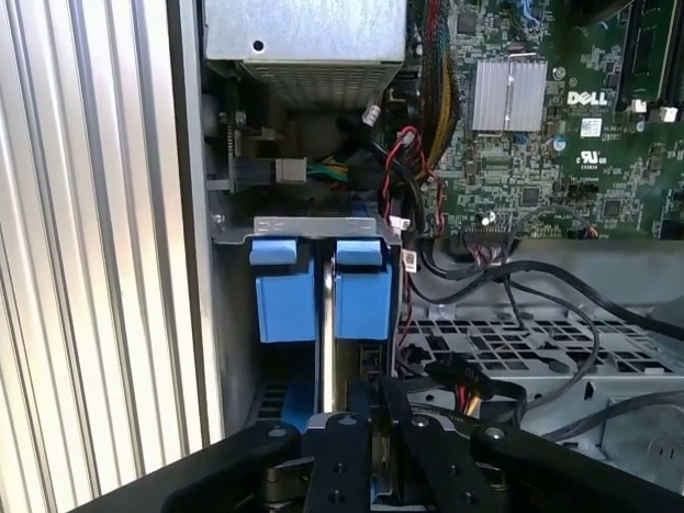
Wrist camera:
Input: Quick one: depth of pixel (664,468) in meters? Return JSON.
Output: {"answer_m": 0.194}
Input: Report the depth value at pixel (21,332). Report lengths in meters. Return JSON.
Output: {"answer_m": 0.333}
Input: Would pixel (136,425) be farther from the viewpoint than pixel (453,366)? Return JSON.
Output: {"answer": true}
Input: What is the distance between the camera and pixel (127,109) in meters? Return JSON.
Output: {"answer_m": 0.299}
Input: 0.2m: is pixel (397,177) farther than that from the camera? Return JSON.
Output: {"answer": true}
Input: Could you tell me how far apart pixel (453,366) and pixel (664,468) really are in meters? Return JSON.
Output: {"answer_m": 0.119}
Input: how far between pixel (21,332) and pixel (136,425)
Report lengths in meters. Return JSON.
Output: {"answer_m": 0.115}
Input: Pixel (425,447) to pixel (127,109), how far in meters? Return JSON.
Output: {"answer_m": 0.299}
